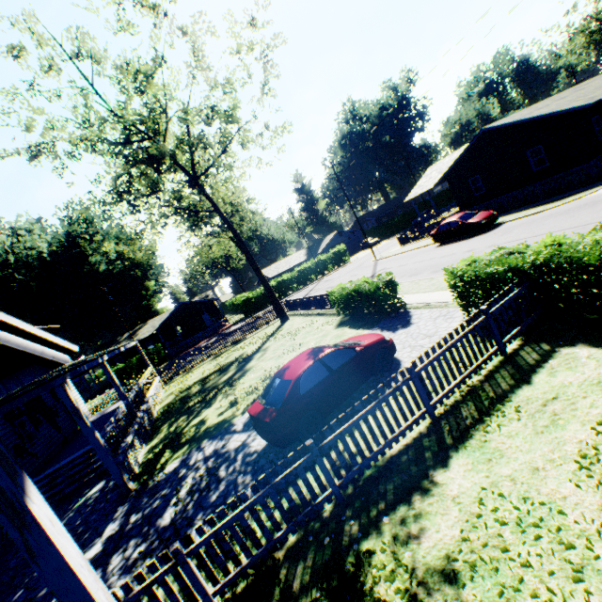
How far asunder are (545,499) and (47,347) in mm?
6030

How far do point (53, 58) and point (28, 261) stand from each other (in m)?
49.7

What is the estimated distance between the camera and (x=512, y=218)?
20172 millimetres

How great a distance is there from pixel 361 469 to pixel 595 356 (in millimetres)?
4973

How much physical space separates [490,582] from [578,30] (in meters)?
83.6

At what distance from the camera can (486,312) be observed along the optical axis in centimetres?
696

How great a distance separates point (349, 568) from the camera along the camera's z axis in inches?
168

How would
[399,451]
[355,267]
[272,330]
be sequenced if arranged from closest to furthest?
[399,451], [272,330], [355,267]

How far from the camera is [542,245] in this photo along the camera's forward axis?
306 inches

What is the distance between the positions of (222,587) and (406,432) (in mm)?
4189

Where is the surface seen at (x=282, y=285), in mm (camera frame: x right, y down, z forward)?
(-2816, -2383, 46219)

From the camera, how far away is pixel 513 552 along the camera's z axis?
3.58 metres

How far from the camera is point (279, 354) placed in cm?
1698

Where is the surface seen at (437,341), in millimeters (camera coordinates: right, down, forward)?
(2968, 887, 6527)

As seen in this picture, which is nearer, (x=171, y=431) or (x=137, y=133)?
(x=171, y=431)

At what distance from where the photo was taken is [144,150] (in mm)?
18484

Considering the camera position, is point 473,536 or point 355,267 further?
point 355,267

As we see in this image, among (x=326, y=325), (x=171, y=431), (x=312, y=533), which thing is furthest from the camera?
(x=326, y=325)

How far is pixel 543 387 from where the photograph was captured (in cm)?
570

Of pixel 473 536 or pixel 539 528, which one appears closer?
pixel 539 528

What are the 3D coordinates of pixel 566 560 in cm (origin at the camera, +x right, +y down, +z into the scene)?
(288, 281, 327)

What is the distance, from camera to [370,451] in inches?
229

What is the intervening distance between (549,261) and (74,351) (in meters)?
9.13
